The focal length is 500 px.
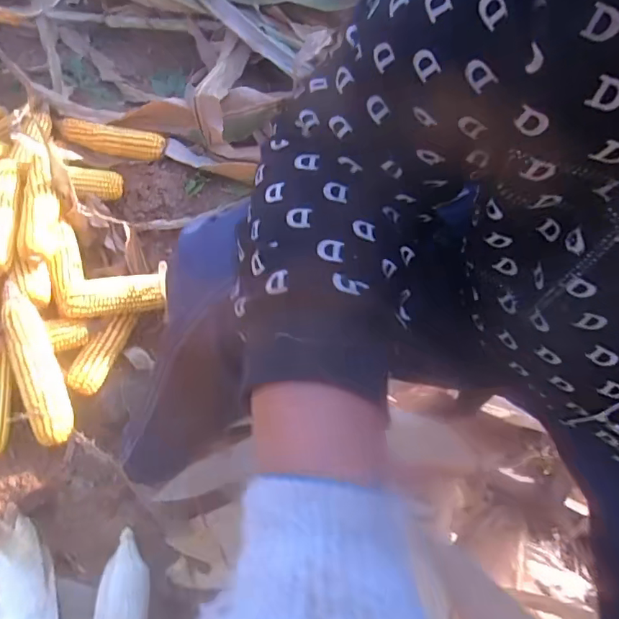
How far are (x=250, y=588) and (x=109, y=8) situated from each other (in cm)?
115.4

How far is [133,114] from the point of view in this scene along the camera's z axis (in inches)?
33.27

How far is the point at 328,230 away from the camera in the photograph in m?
0.256

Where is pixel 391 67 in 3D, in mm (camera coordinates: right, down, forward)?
(38, -116, 227)

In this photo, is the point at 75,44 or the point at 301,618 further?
the point at 75,44

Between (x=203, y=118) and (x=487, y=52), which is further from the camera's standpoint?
(x=203, y=118)

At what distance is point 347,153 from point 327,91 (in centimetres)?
3.6

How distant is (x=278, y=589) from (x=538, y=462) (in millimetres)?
643

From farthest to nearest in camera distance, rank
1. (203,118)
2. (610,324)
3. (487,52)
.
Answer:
(203,118)
(610,324)
(487,52)

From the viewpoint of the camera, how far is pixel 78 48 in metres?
0.993

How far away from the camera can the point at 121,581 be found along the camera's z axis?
61.7 centimetres

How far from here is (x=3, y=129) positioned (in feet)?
2.898

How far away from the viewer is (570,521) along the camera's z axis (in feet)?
2.350

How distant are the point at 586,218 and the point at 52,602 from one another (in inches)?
26.17

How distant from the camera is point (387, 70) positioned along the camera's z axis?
229 millimetres

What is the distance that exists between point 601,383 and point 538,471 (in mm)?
495

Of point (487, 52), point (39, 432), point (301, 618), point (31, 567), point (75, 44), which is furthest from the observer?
point (75, 44)

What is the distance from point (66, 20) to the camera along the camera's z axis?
3.180 ft

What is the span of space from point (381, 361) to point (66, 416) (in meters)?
0.579

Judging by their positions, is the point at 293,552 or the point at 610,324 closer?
the point at 293,552

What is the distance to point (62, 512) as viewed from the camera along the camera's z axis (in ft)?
2.119

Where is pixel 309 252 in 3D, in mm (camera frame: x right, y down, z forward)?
(-2, -31, 250)

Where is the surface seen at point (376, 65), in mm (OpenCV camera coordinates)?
(31, -119, 231)
